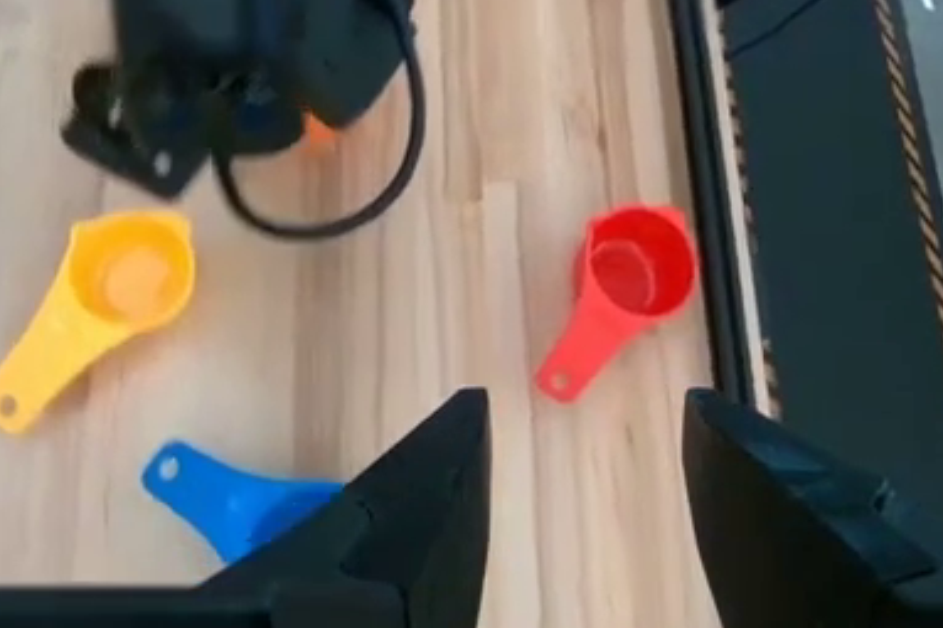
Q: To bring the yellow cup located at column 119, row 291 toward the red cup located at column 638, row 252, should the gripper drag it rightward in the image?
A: yes
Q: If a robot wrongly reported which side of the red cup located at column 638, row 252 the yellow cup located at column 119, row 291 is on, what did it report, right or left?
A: right
